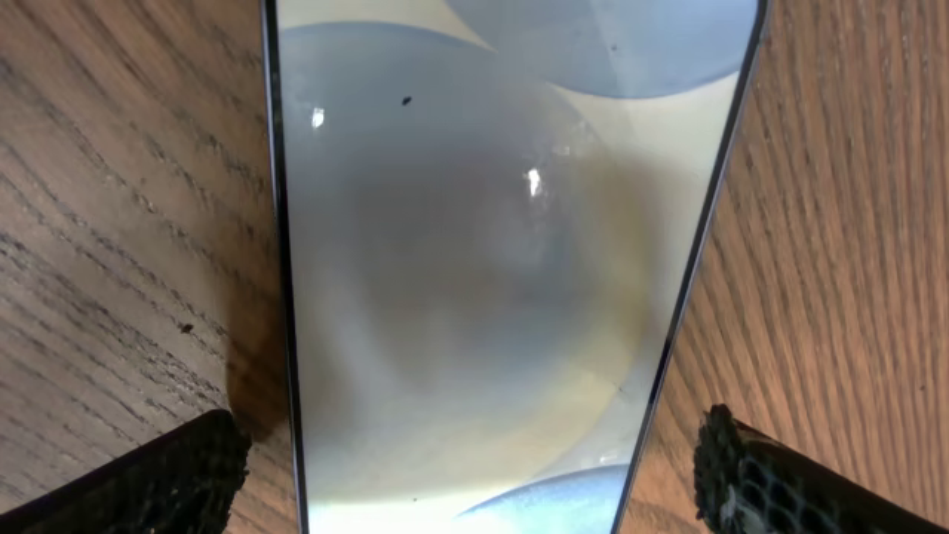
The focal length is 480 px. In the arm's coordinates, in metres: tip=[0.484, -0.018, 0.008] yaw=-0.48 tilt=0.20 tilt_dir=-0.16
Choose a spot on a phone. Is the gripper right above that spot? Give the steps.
Phone: at (501, 131)
Spot straight below the gripper: (465, 417)
Error right in the picture ≈ 0.006 m
Error up in the picture ≈ 0.057 m
Picture right, in the arm's axes = (cos(yaw), sin(yaw)) = (cos(-0.48), sin(-0.48)) = (0.887, -0.462)
Picture up, in the arm's axes = (-sin(yaw), cos(yaw)) = (0.462, 0.887)
Move = error right * picture right + error up * picture up = 0.006 * (0.887, -0.462) + 0.057 * (0.462, 0.887) = (0.032, 0.048) m
Goal = tip + move = (0.484, -0.018) + (0.032, 0.048) = (0.516, 0.030) m
Length of the move = sqrt(0.032^2 + 0.048^2) = 0.058 m
Lined up (within 0.02 m)? 0.058 >= 0.02, so no
